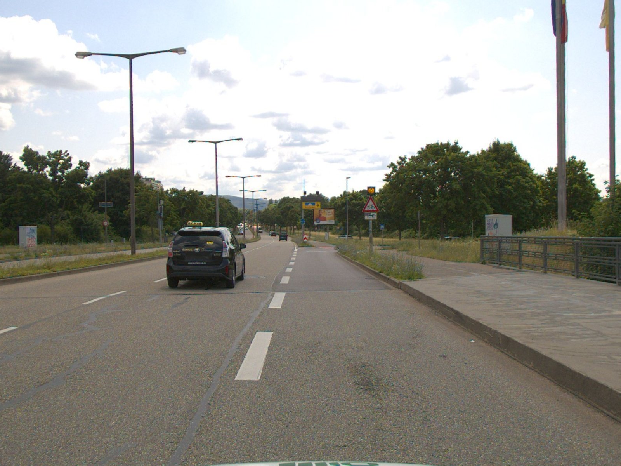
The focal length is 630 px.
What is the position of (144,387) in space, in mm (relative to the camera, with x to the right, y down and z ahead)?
(-1585, 1410, 5962)

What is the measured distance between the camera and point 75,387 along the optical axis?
234 inches

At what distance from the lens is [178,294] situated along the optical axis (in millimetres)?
14495

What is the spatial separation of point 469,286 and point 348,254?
24.1 m

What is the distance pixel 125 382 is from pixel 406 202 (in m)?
71.3

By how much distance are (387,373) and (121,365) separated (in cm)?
297

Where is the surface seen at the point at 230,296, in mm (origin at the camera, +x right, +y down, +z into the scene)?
(-1796, 1361, 14093)

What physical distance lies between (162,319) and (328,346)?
334cm

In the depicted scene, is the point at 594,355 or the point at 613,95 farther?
the point at 613,95

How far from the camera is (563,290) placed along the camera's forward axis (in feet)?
44.0

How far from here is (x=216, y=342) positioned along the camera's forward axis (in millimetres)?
8406

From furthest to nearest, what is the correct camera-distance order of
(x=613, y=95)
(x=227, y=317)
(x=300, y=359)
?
1. (x=613, y=95)
2. (x=227, y=317)
3. (x=300, y=359)

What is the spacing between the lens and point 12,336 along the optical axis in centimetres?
848

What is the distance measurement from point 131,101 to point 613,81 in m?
30.2

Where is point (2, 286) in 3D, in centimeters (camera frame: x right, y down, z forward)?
(-790, 131, 1592)

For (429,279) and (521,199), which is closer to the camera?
(429,279)

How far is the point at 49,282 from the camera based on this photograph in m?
17.6

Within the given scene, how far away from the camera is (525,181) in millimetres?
80065

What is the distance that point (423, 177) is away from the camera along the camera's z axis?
241 ft

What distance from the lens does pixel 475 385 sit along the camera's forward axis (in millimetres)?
6355

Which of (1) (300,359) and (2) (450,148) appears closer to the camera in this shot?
(1) (300,359)

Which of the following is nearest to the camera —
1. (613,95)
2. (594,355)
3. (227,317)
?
(594,355)

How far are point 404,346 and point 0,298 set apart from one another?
9.04 meters
